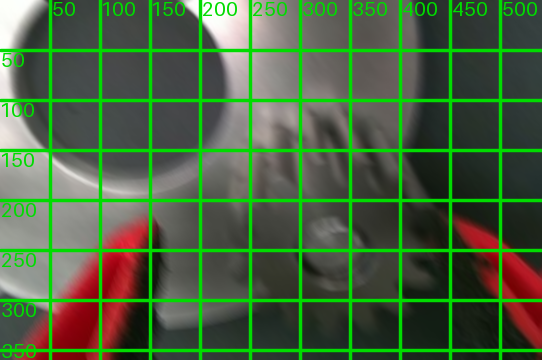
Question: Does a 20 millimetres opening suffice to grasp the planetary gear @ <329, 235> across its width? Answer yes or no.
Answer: no

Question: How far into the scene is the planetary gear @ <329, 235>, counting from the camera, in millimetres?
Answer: 98 millimetres

